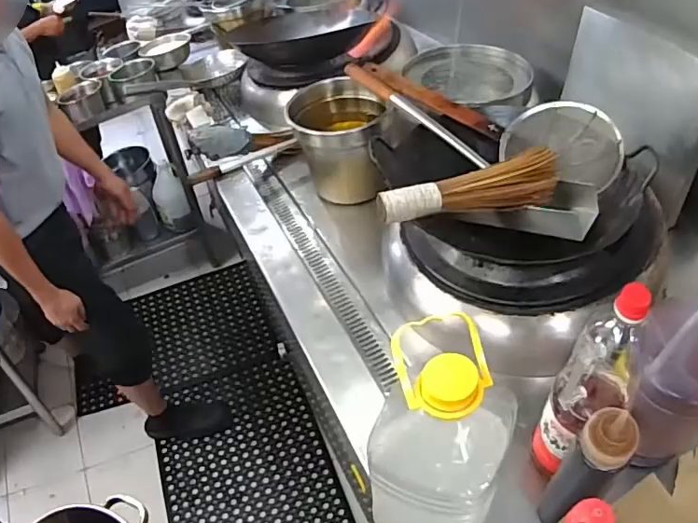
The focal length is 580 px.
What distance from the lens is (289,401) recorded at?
1.81 meters

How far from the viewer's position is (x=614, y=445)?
523mm

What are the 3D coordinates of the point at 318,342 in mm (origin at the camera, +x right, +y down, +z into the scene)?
(-48, 130, 925)

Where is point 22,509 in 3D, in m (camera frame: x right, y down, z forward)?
(-0.999, 0.798, 1.488)

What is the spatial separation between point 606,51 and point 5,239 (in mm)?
1352

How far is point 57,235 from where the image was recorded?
1.31m

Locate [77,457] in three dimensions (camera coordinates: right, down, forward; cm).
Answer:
(-88.5, 66.5, 169.4)

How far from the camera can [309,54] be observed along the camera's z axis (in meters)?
1.50

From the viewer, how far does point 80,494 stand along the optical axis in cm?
157.2

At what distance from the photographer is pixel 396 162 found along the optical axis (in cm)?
100.2

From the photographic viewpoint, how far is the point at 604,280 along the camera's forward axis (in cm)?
86.8

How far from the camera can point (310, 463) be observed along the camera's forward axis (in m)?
1.65

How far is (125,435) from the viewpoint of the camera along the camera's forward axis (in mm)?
1730

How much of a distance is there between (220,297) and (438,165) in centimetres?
121.2
